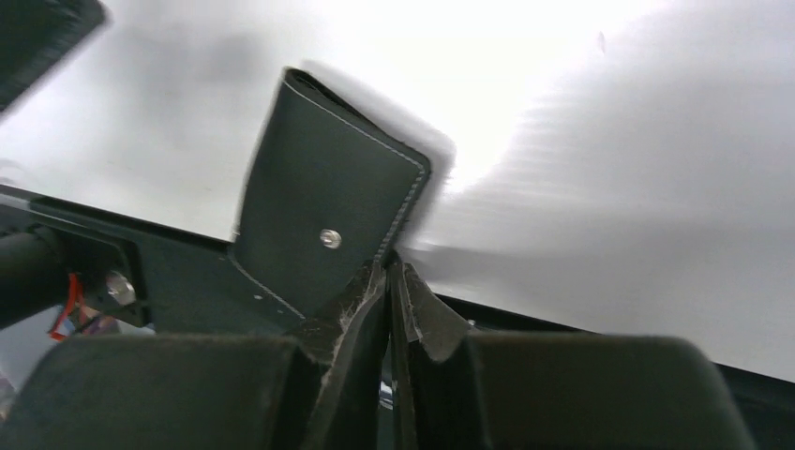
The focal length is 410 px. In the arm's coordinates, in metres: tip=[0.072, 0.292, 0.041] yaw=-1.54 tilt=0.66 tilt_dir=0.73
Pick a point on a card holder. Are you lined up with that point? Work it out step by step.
Card holder: at (337, 178)
Spot straight below the gripper: (422, 239)
Gap right in the picture ≈ -0.029 m
Gap up in the picture ≈ 0.029 m
Picture right, in the arm's axes = (cos(yaw), sin(yaw)) = (cos(-1.54), sin(-1.54)) = (0.031, -1.000)
Picture up, in the arm's axes = (-sin(yaw), cos(yaw)) = (1.000, 0.031)
Move = gap right · picture right + gap up · picture up = -0.029 · (0.031, -1.000) + 0.029 · (1.000, 0.031) = (0.028, 0.030) m
New position = tip + move = (0.072, 0.292) + (0.028, 0.030) = (0.100, 0.322) m
Distance to move = √(0.028² + 0.030²) = 0.041 m
Lined up (within 0.02 m)? 0.041 ≥ 0.02, so no
